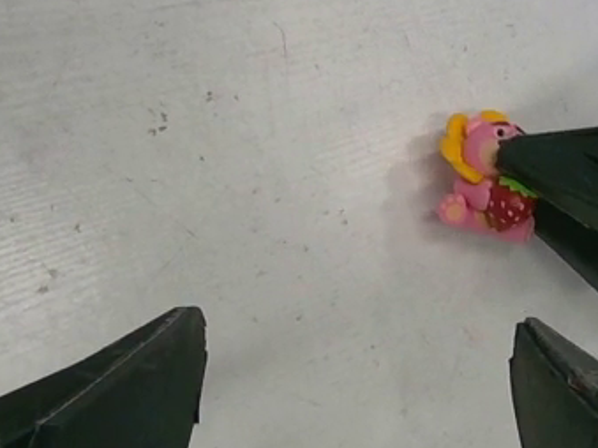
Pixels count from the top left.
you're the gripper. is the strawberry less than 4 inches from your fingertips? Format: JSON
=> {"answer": false}
